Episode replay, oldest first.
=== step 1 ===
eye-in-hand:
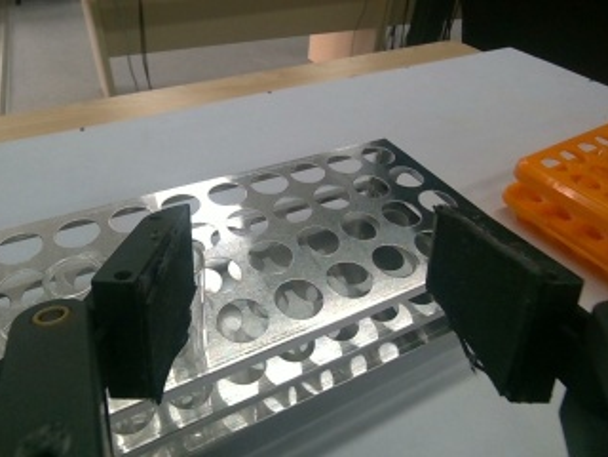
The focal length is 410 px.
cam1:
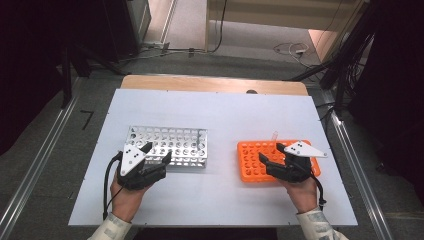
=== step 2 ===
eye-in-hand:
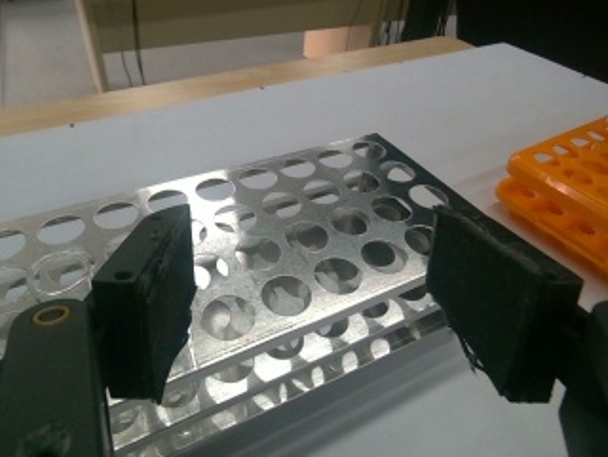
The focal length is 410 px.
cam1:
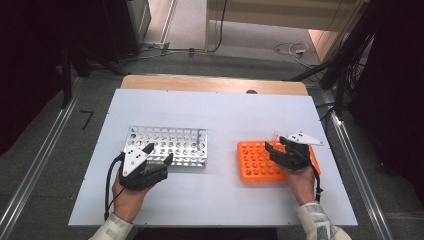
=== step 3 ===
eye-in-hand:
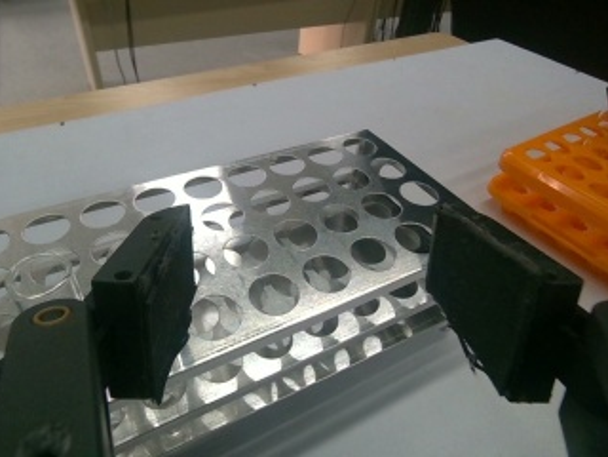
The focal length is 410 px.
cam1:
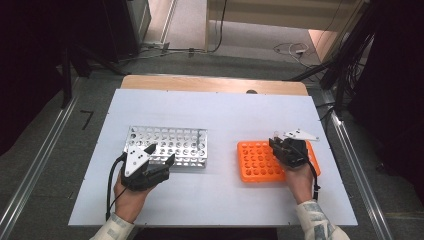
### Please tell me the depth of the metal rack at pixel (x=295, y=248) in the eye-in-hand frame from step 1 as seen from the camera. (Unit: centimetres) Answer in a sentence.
Looking through the camera, the metal rack at pixel (x=295, y=248) in the eye-in-hand frame from step 1 is about 17.7 cm away.

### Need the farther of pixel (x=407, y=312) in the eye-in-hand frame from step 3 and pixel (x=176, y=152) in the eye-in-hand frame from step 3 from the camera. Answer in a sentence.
Between pixel (x=407, y=312) in the eye-in-hand frame from step 3 and pixel (x=176, y=152) in the eye-in-hand frame from step 3, the one lying at greater depth is pixel (x=176, y=152) in the eye-in-hand frame from step 3.

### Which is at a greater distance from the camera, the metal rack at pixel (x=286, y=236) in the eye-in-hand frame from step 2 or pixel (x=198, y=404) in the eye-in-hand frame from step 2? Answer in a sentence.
Between the metal rack at pixel (x=286, y=236) in the eye-in-hand frame from step 2 and pixel (x=198, y=404) in the eye-in-hand frame from step 2, the more distant from the lens is the metal rack at pixel (x=286, y=236) in the eye-in-hand frame from step 2.

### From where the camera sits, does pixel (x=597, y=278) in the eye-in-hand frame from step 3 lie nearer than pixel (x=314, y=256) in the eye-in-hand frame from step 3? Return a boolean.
False

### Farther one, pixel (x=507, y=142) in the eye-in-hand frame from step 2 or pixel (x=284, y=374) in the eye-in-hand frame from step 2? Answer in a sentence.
When pixel (x=507, y=142) in the eye-in-hand frame from step 2 and pixel (x=284, y=374) in the eye-in-hand frame from step 2 are compared by camera distance, the farther is pixel (x=507, y=142) in the eye-in-hand frame from step 2.

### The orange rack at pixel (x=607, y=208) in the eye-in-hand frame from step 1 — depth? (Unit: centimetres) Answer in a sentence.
From the lens, the orange rack at pixel (x=607, y=208) in the eye-in-hand frame from step 1 is about 26.4 cm away.

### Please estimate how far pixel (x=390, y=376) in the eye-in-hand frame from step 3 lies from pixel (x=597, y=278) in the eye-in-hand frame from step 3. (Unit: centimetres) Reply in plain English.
Straight-line distance, pixel (x=390, y=376) in the eye-in-hand frame from step 3 to pixel (x=597, y=278) in the eye-in-hand frame from step 3: 16.0 cm.

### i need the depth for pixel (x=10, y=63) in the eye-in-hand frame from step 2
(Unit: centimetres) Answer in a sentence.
Looking through the camera, pixel (x=10, y=63) in the eye-in-hand frame from step 2 is about 204.9 cm away.

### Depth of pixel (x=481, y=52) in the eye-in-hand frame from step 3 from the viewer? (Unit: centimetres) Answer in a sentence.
Pixel (x=481, y=52) in the eye-in-hand frame from step 3 has a depth from the camera of 57.2 cm.

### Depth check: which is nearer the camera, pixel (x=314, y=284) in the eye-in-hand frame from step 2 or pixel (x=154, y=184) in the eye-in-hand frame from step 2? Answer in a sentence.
For pixel (x=314, y=284) in the eye-in-hand frame from step 2 versus pixel (x=154, y=184) in the eye-in-hand frame from step 2, closer to the camera is pixel (x=314, y=284) in the eye-in-hand frame from step 2.

